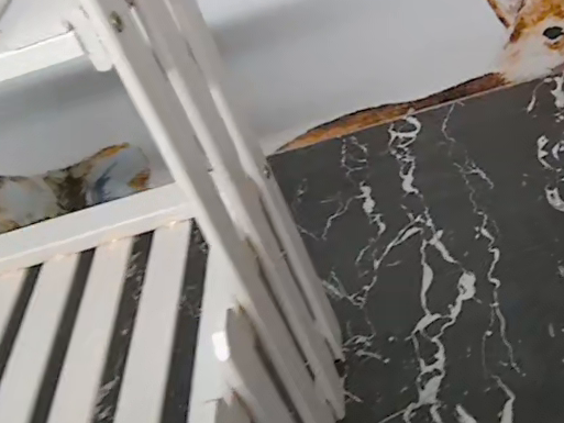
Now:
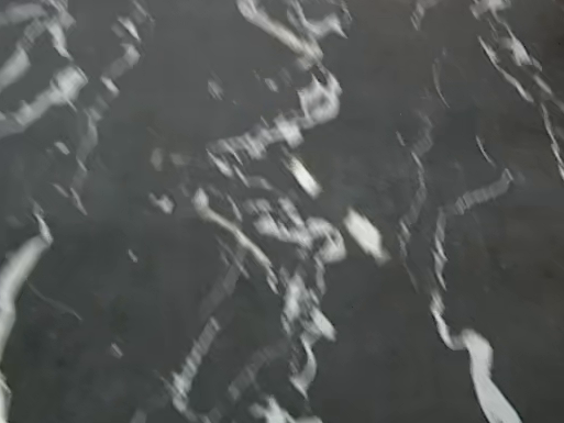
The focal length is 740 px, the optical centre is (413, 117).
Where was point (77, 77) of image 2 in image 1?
[471, 278]
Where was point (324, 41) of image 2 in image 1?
out of view
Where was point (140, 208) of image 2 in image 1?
[559, 368]
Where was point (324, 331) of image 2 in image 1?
out of view
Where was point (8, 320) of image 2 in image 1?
out of view
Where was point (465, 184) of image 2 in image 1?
out of view
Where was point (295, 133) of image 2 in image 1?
out of view
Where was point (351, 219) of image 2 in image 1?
out of view
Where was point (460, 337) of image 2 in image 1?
out of view
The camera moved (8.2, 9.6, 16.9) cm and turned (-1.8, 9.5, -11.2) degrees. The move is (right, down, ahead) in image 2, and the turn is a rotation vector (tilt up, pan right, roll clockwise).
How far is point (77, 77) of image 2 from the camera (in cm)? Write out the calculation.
Match in image 1: (471, 278)
Lens distortion: small, but non-square pixels can throw off triangulation
Depth ≈ 31.2 cm
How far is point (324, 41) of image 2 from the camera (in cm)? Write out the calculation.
Match in image 1: out of view, so can't triangulate
Depth ≈ 33.3 cm
